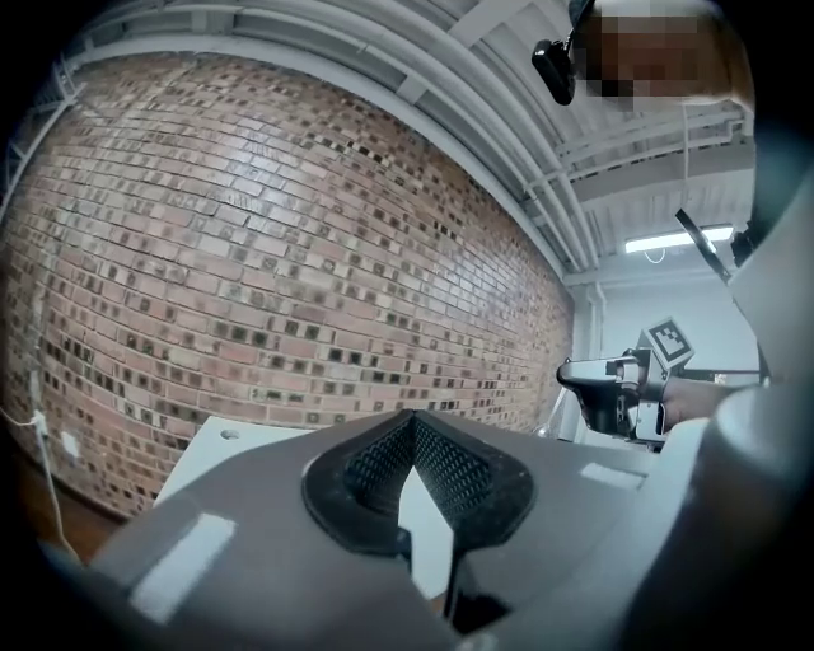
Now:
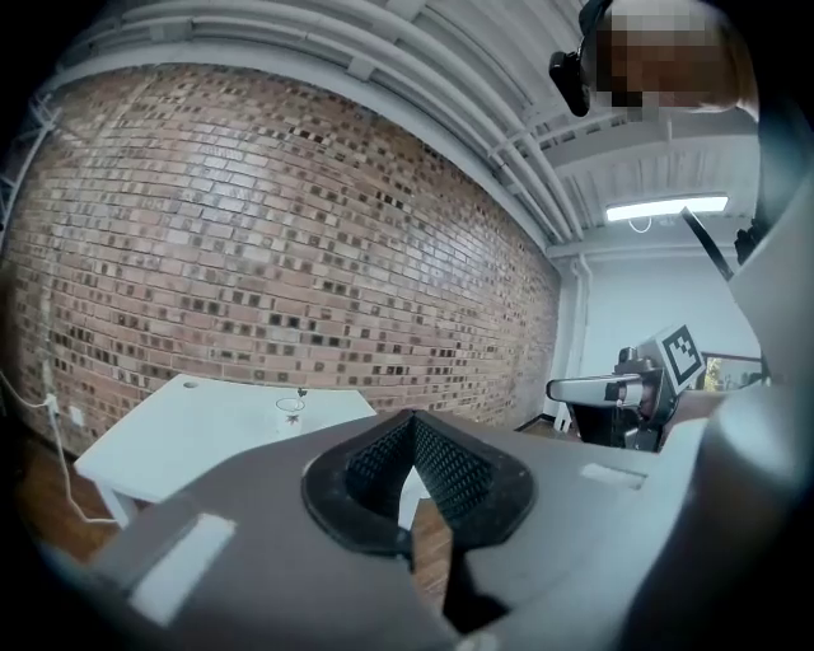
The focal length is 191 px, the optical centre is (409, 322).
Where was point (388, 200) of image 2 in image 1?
[444, 230]
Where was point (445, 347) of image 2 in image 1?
[489, 379]
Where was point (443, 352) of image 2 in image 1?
[487, 384]
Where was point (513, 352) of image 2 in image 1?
[539, 380]
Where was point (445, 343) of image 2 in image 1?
[489, 375]
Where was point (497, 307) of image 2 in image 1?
[529, 336]
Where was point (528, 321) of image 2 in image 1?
[551, 348]
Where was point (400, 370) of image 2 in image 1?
[451, 405]
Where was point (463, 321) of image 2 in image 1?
[504, 352]
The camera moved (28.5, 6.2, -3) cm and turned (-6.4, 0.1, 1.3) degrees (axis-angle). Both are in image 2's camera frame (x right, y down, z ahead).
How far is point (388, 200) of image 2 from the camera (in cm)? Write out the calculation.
Same point in image 1: (444, 230)
Lens distortion: too large to triangulate
Estimated depth: about 93.4 cm
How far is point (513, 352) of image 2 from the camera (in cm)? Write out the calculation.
Same point in image 1: (539, 380)
Lens distortion: too large to triangulate
Estimated depth: about 176.6 cm
